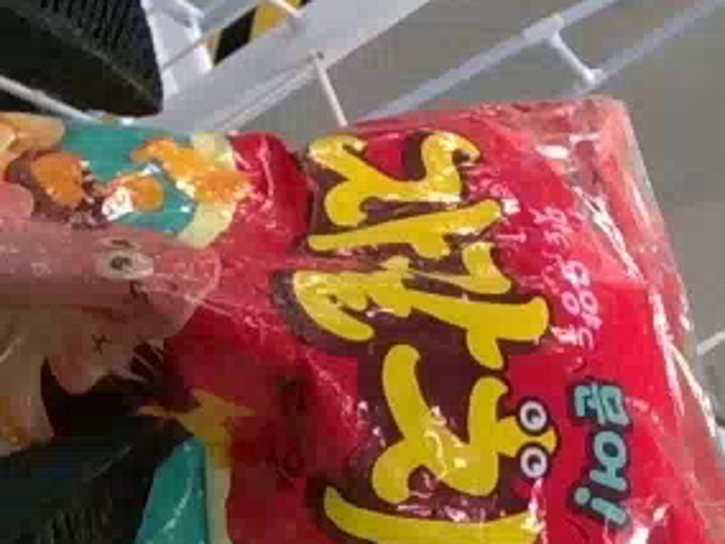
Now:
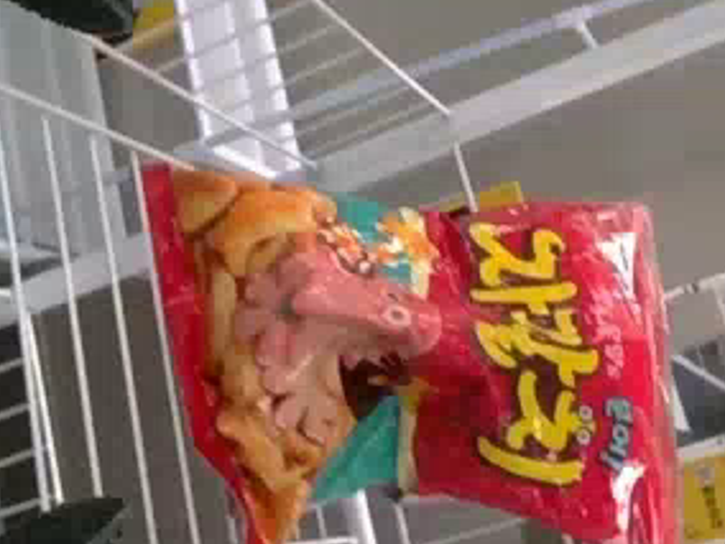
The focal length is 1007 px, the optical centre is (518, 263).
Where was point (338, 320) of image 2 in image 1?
[16, 294]
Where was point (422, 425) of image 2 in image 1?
[239, 485]
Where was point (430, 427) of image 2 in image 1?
[251, 487]
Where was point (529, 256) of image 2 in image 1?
[415, 174]
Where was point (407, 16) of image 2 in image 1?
[373, 77]
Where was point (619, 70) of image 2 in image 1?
out of view
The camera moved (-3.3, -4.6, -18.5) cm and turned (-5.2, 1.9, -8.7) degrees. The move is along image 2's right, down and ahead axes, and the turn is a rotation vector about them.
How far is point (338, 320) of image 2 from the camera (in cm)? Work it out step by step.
Match in image 1: (16, 294)
Lens distortion: small
Without the rotation = (16, 294) rotated by (5.2, -1.9, 8.7) degrees = (-21, 122)
Disparity in x = -21 - 338 = -359 px
Pixels from centre = -21 - 518 = -539 px
Depth = (focal length * move right - pixels from centre * move ahead) / disparity = (1007 * (-3.3) - (-539) * (-18.5)) / (-359) = (-3323.1 - 9971.5) / (-359) = -13294.6 / (-359) = 37.0 cm
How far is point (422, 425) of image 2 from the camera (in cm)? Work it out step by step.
Match in image 1: (239, 485)
Lens distortion: small
Without the rotation = (239, 485) rotated by (5.2, -1.9, 8.7) degrees = (183, 346)
Disparity in x = 183 - 422 = -239 px
Pixels from centre = 183 - 518 = -335 px
Depth = (focal length * move right - pixels from centre * move ahead) / disparity = (1007 * (-3.3) - (-335) * (-18.5)) / (-239) = (-3323.1 - 6197.5) / (-239) = -9520.6 / (-239) = 39.8 cm
